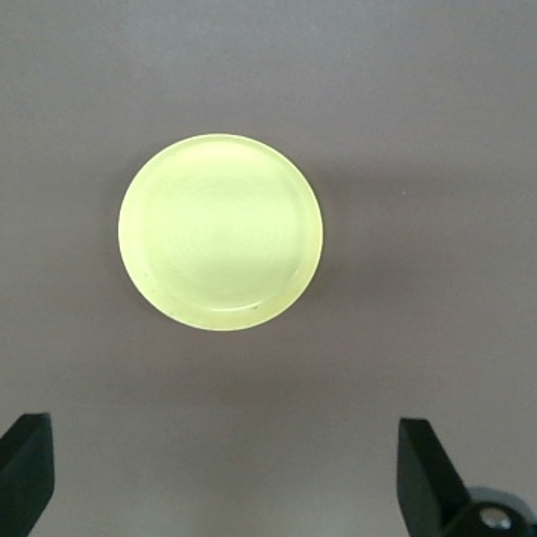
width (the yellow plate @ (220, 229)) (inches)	7.2
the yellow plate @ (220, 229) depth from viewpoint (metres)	0.540
